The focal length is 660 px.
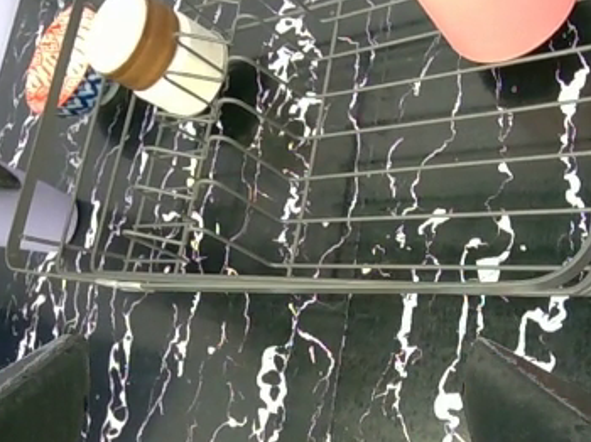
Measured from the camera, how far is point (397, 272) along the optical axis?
15.91 inches

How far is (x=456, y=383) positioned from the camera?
0.358 metres

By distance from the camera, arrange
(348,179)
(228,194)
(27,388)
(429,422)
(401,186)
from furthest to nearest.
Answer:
(228,194)
(348,179)
(401,186)
(429,422)
(27,388)

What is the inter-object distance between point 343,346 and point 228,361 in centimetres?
9.6

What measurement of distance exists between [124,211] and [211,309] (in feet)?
0.522

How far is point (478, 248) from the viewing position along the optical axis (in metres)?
0.377

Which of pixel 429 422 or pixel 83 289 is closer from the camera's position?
pixel 429 422

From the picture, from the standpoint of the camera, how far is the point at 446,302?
0.379 m

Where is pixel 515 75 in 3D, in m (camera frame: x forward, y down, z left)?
(0.400, -0.086, -0.130)

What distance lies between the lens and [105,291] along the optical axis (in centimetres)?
57.5

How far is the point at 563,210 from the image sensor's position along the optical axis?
35.3 centimetres

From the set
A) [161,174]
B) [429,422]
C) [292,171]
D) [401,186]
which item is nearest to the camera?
[429,422]

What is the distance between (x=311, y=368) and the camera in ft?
1.374

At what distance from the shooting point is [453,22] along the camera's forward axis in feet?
1.176

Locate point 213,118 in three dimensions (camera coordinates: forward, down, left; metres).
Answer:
(0.528, -0.080, 0.065)

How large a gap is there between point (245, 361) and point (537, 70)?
262mm

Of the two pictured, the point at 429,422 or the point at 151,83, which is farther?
the point at 151,83

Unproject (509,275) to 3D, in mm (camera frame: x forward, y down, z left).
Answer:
(362, 30, -116)

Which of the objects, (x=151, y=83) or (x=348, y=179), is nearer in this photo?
(x=348, y=179)

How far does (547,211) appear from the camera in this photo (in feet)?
1.175

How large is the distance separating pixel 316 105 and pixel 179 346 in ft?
0.681

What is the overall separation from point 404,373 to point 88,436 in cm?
29.1

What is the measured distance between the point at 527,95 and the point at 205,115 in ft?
0.865
